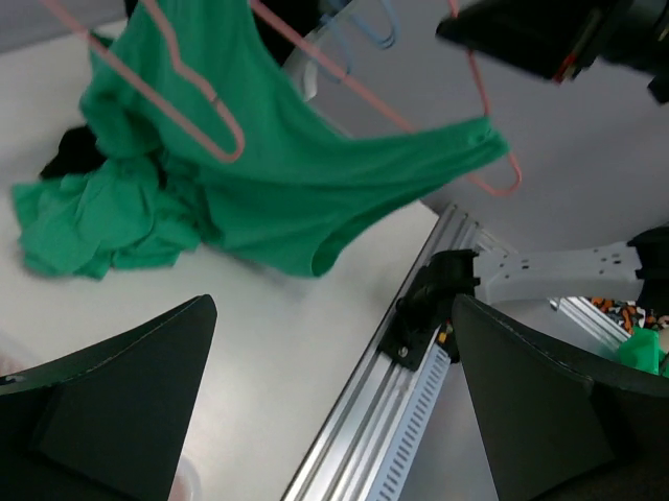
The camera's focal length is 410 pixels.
Input: From the camera, how far is the green fabric at pixel (307, 187)? Use a full sentence.
Output: The green fabric at pixel (307, 187) sits 434 mm from the camera.
Input: Is the white basket at pixel (17, 359) to the gripper's left or to its right? Use a full sentence.
Output: With the gripper as reference, the white basket at pixel (17, 359) sits to the left.
Input: How much more must the gripper move forward for its fingers to be level with the white basket at pixel (17, 359)? Use a full sentence.
Output: Along the tool axis, the white basket at pixel (17, 359) sits beyond the tool tip by 68 mm.
Input: In which direction and by how much should the end effector translate sideways to align with the green fabric at pixel (307, 187)? Use a full sentence.
Output: Laterally, the green fabric at pixel (307, 187) lies away from the gripper tips by 30 mm to the left.
